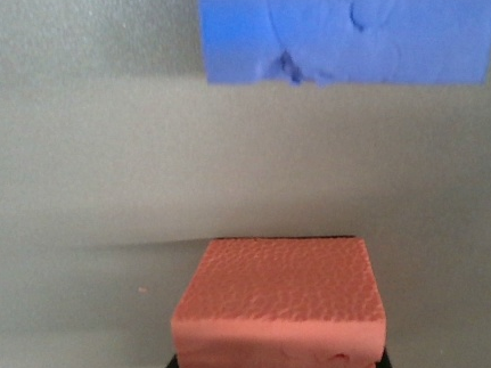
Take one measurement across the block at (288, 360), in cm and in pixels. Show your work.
Physical size ≈ 5.8 cm
Edge pixels: (178, 360), (378, 360)
Size in pixels = 378 - 178 = 200 px
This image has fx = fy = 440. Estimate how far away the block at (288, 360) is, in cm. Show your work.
Distance = focal length * physical size / size in pixels = 440 * 5.8 / 200 = 12.8 cm
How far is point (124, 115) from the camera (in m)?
0.151
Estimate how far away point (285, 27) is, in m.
0.088
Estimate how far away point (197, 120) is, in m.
0.154
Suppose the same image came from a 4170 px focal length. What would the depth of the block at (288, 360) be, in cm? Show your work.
Distance = focal length * physical size / size in pixels = 4170 * 5.8 / 200 = 120.9 cm
